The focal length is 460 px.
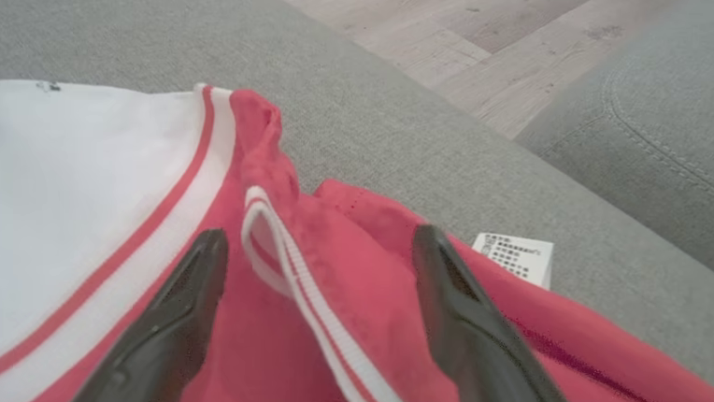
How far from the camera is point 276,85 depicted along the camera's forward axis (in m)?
0.22

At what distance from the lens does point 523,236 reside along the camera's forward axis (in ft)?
0.61

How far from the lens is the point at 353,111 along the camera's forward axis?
0.22 metres

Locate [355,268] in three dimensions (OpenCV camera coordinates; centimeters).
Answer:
(-0.1, 2.0, 13.4)

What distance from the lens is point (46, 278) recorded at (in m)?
0.12

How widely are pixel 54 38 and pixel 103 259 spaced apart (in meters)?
0.15

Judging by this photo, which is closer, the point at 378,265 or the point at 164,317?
the point at 164,317

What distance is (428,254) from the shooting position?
9.5 centimetres

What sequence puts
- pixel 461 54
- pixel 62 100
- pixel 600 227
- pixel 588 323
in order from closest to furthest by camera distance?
pixel 588 323 → pixel 62 100 → pixel 600 227 → pixel 461 54

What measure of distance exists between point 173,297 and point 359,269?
0.207 ft

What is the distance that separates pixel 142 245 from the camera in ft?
0.42

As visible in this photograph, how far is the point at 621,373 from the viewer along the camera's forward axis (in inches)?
5.35

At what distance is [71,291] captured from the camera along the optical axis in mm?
118

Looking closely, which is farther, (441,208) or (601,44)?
(601,44)

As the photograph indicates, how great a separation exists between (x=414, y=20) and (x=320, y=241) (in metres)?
1.06

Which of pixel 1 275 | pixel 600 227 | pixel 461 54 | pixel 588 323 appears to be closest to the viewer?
pixel 1 275

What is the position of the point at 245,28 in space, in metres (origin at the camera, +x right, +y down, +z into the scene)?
(-0.064, -0.099, 0.260)

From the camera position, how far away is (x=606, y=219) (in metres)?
0.21

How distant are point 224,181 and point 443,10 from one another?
3.717ft

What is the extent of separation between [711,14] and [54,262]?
0.59 meters

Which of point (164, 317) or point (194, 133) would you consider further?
point (194, 133)

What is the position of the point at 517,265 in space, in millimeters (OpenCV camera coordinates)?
(58, 24, 173)

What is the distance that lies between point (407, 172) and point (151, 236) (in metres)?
0.11
